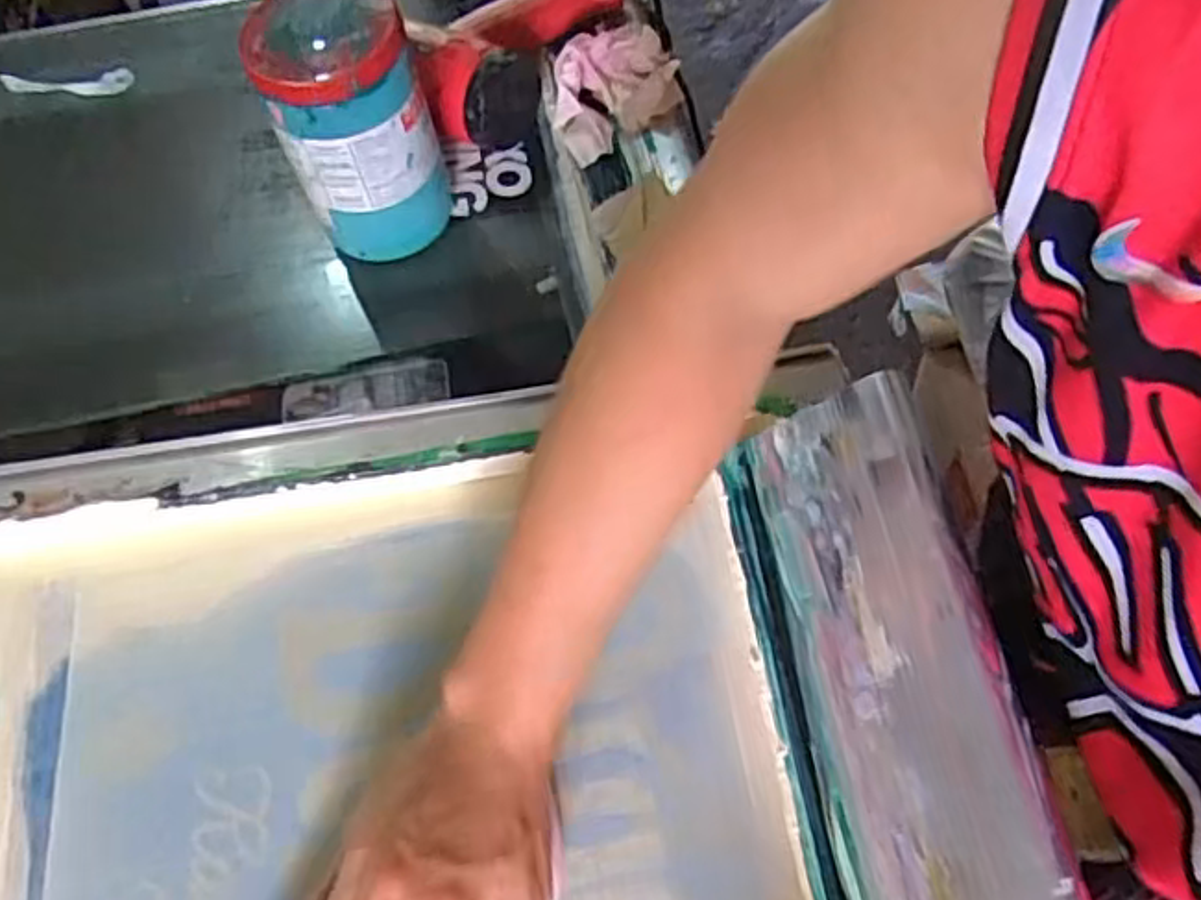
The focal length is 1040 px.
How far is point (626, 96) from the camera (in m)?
0.74
